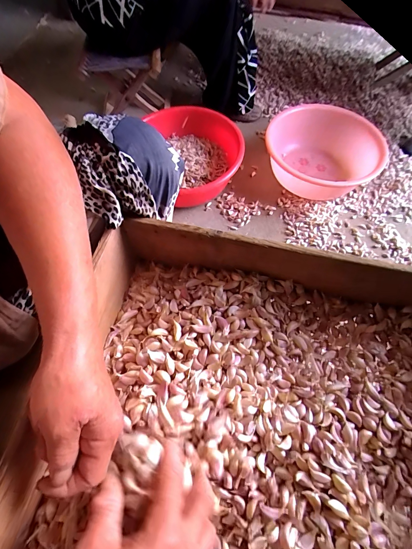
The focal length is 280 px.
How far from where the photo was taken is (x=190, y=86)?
50.87 inches

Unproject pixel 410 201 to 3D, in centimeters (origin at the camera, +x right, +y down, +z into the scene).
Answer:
(65.9, -23.5, 90.3)

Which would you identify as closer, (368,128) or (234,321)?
(234,321)

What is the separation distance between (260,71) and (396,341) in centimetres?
128.1

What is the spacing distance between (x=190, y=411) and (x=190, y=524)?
9.7cm

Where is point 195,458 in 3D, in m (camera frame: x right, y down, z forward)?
(-0.010, 0.184, 0.281)

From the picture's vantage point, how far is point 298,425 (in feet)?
1.07

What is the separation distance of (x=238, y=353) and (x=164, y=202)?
223 mm

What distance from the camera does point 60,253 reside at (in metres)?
0.24

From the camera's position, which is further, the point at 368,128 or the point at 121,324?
the point at 368,128

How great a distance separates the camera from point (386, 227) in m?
0.86

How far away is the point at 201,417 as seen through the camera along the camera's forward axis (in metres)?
0.30

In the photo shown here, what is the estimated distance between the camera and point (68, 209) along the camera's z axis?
0.26 metres

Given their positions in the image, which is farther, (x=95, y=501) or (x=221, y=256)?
(x=221, y=256)

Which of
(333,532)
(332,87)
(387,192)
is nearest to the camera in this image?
(333,532)

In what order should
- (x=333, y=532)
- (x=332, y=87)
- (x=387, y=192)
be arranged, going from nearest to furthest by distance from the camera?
(x=333, y=532)
(x=387, y=192)
(x=332, y=87)

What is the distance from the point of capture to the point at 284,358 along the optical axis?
372mm

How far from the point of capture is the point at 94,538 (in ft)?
0.67

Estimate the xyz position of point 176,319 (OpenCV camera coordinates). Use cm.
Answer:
(-3.9, 5.9, 36.4)

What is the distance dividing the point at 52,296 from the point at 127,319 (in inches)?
6.50

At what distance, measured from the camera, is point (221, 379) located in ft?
1.14

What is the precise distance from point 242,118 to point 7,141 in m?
1.04

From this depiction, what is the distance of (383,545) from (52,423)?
1.105 feet
